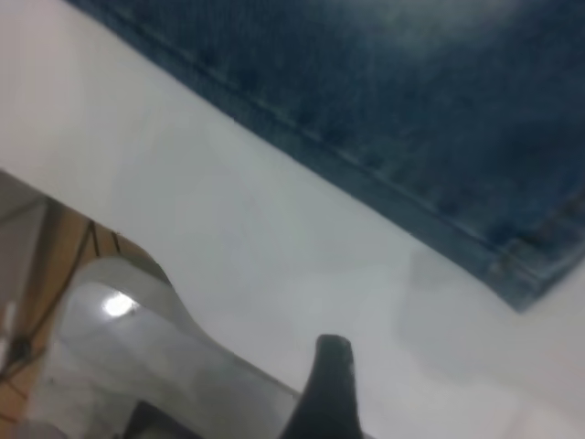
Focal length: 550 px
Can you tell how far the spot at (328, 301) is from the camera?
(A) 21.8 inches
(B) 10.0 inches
B
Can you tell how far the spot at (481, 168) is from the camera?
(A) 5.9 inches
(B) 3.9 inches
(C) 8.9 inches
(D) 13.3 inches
C
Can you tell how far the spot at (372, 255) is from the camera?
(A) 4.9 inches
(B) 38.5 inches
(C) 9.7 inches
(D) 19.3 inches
C
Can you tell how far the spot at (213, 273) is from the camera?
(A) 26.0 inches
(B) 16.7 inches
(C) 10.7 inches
C
